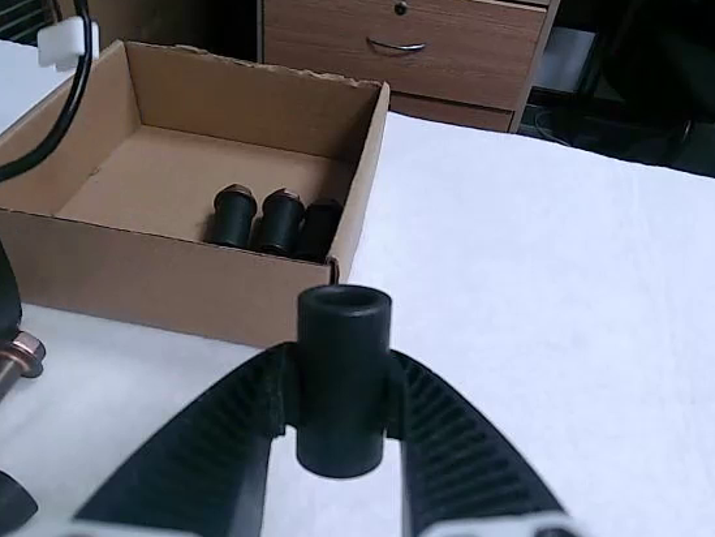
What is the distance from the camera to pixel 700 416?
24.7 centimetres

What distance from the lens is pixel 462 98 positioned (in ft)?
3.76

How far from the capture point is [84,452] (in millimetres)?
207

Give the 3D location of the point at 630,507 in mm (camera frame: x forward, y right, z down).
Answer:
(212, 99, 87)

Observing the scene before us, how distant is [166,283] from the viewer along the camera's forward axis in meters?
0.23

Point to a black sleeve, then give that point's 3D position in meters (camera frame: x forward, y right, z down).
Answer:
(343, 343), at (0.123, -0.003, 0.016)

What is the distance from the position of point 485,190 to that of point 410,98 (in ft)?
2.82

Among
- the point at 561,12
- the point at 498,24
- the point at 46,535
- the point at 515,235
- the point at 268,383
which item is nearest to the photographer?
the point at 46,535

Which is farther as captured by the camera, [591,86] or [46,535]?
[591,86]

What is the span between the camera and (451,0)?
1.03 metres

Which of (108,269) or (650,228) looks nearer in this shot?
(108,269)

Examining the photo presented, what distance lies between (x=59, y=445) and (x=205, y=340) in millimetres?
67

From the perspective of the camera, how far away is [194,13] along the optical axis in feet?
5.25

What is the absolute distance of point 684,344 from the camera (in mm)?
279

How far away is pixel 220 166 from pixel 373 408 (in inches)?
9.86

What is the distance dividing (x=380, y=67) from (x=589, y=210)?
85.9cm

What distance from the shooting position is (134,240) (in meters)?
0.22

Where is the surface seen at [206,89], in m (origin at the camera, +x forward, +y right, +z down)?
(0.348, -0.089, -0.105)
